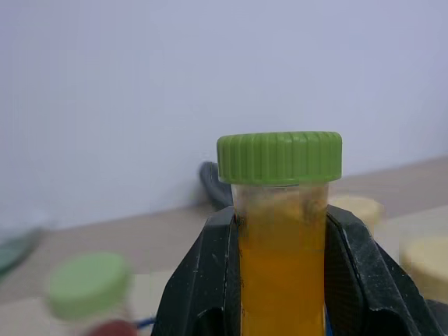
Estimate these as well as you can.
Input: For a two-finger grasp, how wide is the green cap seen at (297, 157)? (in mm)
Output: 12
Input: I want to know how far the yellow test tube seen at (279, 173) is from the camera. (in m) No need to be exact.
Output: 0.07
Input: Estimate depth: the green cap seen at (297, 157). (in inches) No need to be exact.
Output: 3
